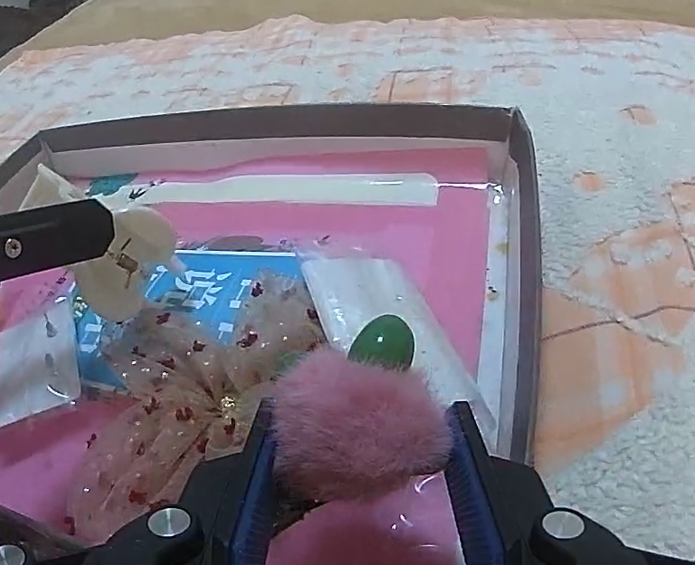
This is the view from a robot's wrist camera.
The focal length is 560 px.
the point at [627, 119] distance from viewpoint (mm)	290
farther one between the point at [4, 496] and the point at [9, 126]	point at [9, 126]
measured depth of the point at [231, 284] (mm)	231
